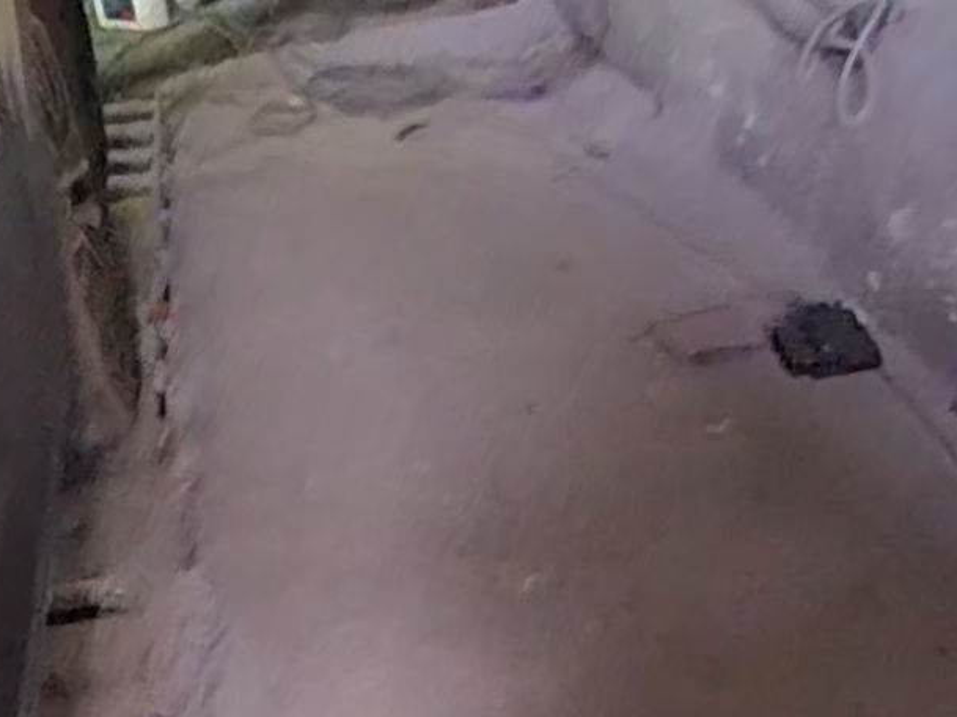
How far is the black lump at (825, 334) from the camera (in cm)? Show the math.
Endpoints: (770, 344), (877, 344)
Real size: about 13.7 cm
Size in the image = 877 - 770 = 107 px
Focal length: about 1070 px
Depth = focal length * real size / size in the image = 1070 * 13.7 / 107 = 137.0 cm
